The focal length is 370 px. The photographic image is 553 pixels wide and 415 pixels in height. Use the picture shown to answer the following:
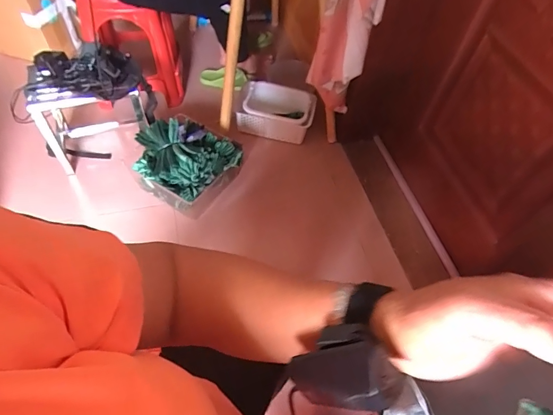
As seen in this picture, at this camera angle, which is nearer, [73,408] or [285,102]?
[73,408]

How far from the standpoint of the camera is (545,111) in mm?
873

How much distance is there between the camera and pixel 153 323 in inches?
12.70

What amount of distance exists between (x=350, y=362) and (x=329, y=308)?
0.049m

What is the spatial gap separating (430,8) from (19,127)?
5.424 ft

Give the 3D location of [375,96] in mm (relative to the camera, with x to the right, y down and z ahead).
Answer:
(371, -415, 1403)

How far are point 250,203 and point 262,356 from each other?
4.004 ft

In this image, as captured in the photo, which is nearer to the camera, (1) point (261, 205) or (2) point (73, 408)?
(2) point (73, 408)

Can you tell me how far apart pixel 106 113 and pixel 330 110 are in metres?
0.885

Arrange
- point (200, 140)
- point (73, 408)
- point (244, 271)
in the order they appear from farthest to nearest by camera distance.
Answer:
1. point (200, 140)
2. point (244, 271)
3. point (73, 408)

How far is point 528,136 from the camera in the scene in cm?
94.0

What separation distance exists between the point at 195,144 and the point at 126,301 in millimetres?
1060

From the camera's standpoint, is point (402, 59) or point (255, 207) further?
point (255, 207)

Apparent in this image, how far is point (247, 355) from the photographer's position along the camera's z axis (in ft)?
1.033

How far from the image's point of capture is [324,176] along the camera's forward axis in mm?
1548

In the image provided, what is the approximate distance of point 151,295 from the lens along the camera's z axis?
308 millimetres

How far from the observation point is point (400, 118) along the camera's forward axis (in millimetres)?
1458

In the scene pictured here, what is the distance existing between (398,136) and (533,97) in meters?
0.604

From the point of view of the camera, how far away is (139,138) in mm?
1270

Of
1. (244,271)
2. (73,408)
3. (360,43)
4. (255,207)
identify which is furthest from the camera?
(255,207)

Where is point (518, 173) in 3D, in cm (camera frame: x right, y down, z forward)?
(61.2, -8.5, 94.7)

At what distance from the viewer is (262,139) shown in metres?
1.566

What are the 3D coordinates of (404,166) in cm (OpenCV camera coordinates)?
(51.9, -16.7, 151.5)
